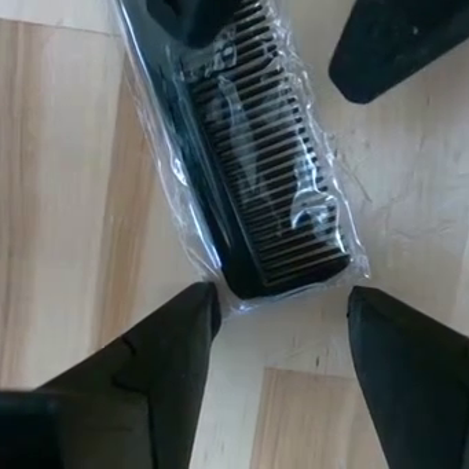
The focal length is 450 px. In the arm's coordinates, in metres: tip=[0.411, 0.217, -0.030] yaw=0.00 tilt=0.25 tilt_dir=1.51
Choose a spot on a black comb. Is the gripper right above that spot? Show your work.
Black comb: pixel (226, 92)
Spot straight below the gripper: (281, 299)
Offset right in the picture ≈ -0.013 m
Offset up in the picture ≈ 0.045 m
Picture right, in the arm's axes = (cos(yaw), sin(yaw)) = (cos(0.00), sin(0.00)) = (1.000, 0.000)
Picture up, in the arm's axes = (-sin(yaw), cos(yaw)) = (0.000, 1.000)
Move = offset right × picture right + offset up × picture up = -0.013 × (1.000, 0.000) + 0.045 × (0.000, 1.000) = (-0.013, 0.045) m
Goal = tip + move = (0.411, 0.217) + (-0.013, 0.045) = (0.398, 0.262) m
Distance to move = √((-0.013)² + 0.045²) = 0.047 m
Lined up (within 0.02 m)? 0.047 ≥ 0.02, so no
